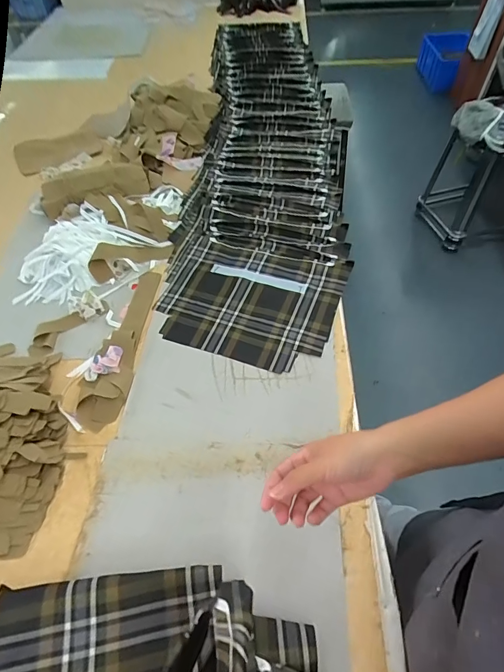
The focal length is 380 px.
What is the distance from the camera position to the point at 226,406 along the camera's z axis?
64.7 cm

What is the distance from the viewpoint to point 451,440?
1.101ft

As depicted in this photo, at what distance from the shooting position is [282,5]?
5.230 feet

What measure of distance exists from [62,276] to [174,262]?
0.758 feet

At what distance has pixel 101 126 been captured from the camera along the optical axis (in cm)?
118.0

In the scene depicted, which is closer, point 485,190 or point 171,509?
point 171,509

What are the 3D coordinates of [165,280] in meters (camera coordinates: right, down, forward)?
(-0.186, -0.119, 0.820)

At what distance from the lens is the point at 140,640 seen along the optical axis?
1.427ft

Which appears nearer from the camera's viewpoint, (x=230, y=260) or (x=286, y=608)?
(x=286, y=608)

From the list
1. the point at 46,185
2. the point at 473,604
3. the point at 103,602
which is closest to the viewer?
the point at 473,604

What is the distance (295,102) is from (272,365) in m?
0.903

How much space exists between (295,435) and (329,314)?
0.247 m

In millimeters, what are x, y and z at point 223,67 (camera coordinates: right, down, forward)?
(-99, -944, 1345)

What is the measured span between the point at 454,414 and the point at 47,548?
0.556 metres

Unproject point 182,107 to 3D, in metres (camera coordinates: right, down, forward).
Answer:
(-0.196, -0.647, 1.083)

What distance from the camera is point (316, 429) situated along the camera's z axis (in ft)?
2.009

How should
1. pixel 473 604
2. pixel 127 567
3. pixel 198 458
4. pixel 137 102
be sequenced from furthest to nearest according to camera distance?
pixel 137 102, pixel 198 458, pixel 127 567, pixel 473 604

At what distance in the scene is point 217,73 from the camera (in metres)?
1.322

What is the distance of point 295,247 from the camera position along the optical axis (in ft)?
2.708

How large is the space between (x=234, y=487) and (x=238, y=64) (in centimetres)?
140.6

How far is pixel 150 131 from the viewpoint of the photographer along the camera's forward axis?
1050 millimetres

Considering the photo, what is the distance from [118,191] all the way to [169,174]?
15.2 cm

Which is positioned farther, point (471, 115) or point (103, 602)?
point (471, 115)
